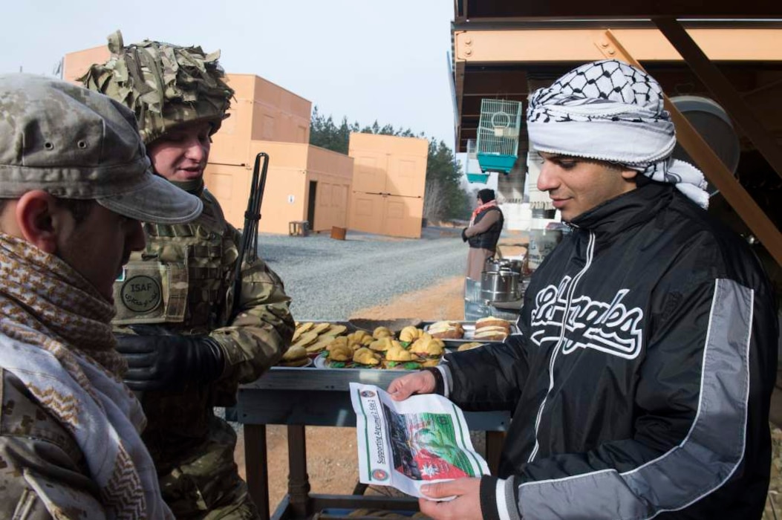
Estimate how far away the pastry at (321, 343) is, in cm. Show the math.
Endpoints: (308, 354), (331, 334)
Real size ≈ 17.7 cm
Size in pixels = √((331 − 308)² + (354 − 334)²) = 30 px
Focal length ≈ 630 px
Depth = focal length × real size ÷ size in pixels = 630 × 17.7 ÷ 30 = 371.7 cm
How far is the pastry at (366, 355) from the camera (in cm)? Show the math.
Endpoints: (352, 355), (380, 360)
Real size ≈ 15.1 cm
Size in pixels = √((380 − 352)² + (360 − 355)²) = 28 px
Depth = focal length × real size ÷ size in pixels = 630 × 15.1 ÷ 28 = 339.8 cm
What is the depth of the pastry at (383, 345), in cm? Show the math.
Endpoints: (369, 348), (397, 341)
Real size ≈ 17.1 cm
Size in pixels = √((397 − 369)² + (348 − 341)²) = 29 px
Depth = focal length × real size ÷ size in pixels = 630 × 17.1 ÷ 29 = 371.5 cm
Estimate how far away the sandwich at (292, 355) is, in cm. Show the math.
Endpoints: (279, 361), (309, 361)
Real size ≈ 15.8 cm
Size in pixels = 309 − 279 = 30 px
Depth = focal length × real size ÷ size in pixels = 630 × 15.8 ÷ 30 = 331.8 cm
